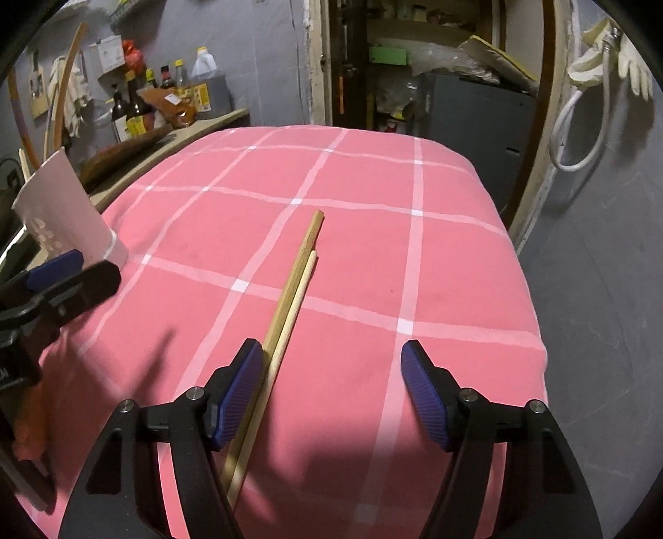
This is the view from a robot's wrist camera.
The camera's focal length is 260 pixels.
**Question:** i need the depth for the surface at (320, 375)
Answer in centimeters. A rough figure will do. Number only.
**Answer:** 12

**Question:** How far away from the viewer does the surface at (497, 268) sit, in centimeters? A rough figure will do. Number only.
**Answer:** 16

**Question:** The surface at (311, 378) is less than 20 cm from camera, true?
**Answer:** Yes.

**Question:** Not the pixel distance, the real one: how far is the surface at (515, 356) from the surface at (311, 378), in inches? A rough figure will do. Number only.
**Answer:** 5

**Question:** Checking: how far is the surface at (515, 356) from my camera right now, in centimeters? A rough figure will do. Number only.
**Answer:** 12

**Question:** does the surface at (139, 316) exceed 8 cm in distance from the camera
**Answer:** Yes.

